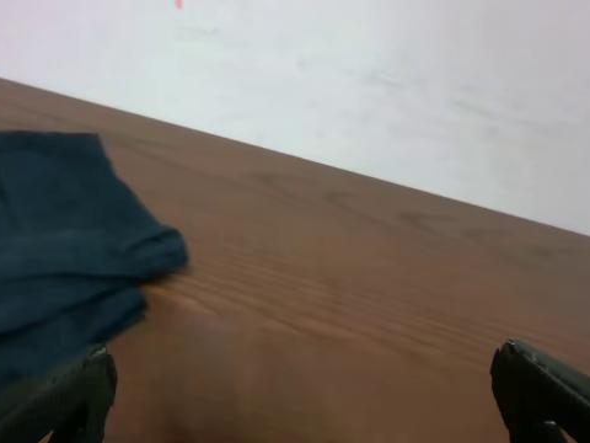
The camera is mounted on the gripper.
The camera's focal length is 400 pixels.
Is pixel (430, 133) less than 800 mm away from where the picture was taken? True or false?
True

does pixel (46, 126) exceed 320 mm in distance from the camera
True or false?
True

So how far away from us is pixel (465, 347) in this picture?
357 mm

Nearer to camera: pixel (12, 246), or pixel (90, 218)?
Pixel (12, 246)

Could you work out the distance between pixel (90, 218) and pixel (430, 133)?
454 mm

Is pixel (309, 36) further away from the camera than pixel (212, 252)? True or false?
True

